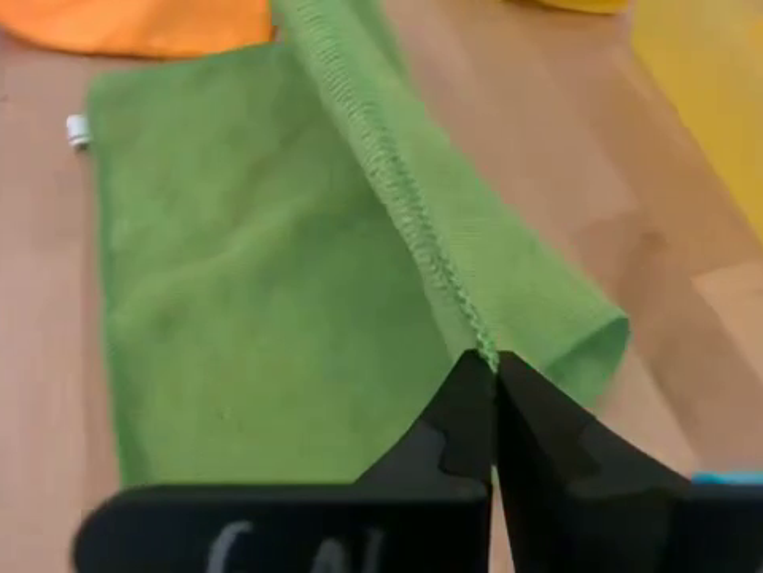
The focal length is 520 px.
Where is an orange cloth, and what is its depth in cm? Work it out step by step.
Position in the image: (158, 29)
Opposite edges: (7, 28), (271, 28)
Size in the image = 271 - 7 = 264 px
True size ≈ 16.4 cm
Depth = focal length · true size / size in the image = 520 · 16.4 / 264 = 32.3 cm
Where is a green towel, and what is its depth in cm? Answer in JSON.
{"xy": [320, 257], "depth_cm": 25.6}
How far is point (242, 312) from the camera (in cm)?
23.8
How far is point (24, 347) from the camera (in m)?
0.225
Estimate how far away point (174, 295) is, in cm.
24.2
